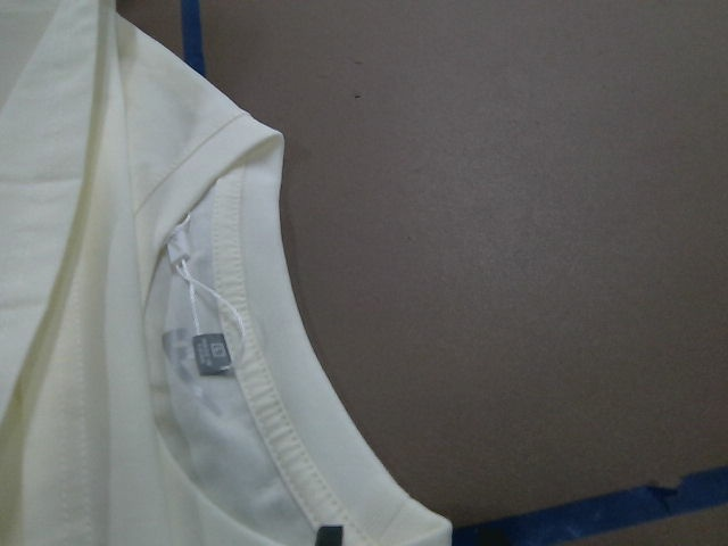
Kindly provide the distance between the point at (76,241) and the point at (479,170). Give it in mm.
160 mm.
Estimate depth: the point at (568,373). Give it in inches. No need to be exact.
7 in.
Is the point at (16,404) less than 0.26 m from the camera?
Yes.
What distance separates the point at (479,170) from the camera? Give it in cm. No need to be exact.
22 cm.
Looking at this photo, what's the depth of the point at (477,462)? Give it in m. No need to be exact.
0.17 m.
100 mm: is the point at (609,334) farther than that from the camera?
Yes.
